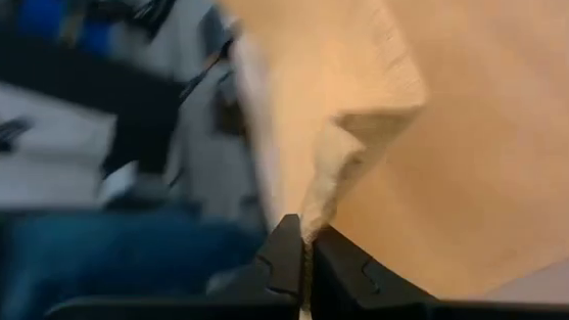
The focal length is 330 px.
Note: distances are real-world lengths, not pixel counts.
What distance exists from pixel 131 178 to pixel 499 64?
1.23 m

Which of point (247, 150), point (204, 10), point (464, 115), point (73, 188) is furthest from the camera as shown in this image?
point (73, 188)

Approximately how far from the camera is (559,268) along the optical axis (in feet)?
0.63

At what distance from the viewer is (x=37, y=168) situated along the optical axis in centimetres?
182.2

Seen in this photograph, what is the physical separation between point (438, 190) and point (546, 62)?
0.10 m

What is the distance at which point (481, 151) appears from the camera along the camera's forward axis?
0.23 m

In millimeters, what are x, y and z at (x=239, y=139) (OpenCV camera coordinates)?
(-61, -27, 448)

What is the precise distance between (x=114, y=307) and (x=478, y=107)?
0.26 m

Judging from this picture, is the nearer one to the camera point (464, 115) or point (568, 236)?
point (568, 236)

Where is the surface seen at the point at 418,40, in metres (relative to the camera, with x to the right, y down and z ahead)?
(0.111, -0.100, 0.283)

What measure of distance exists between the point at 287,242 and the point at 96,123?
2.35m

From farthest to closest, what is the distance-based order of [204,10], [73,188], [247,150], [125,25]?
[73,188] > [125,25] > [204,10] > [247,150]

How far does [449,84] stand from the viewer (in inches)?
10.14

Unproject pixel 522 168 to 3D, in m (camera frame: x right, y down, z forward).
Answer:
(0.150, 0.005, 0.213)

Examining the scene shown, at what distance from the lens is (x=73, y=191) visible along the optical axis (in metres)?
1.95

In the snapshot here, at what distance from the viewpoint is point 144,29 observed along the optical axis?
0.77 meters

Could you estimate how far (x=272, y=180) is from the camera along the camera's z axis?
396 millimetres

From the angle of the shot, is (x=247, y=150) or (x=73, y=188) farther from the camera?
(x=73, y=188)

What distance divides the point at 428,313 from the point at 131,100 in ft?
8.00

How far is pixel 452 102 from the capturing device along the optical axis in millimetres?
254

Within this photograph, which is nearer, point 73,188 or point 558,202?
point 558,202

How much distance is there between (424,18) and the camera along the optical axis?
28.2cm

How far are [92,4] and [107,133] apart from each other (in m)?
1.60
